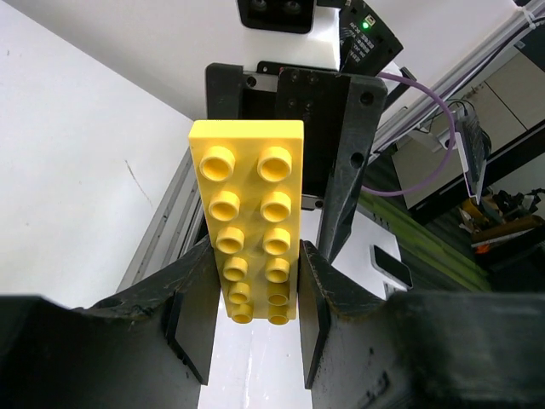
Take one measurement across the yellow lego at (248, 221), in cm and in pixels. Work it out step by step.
Actual span ≈ 3.3 cm
Endpoints: (207, 221), (300, 222)
Span in the image = √((300 - 207)² + (222 - 221)²) = 93 px
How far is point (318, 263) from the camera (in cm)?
11.0
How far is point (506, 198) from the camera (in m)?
3.91
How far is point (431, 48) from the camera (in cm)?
63.8
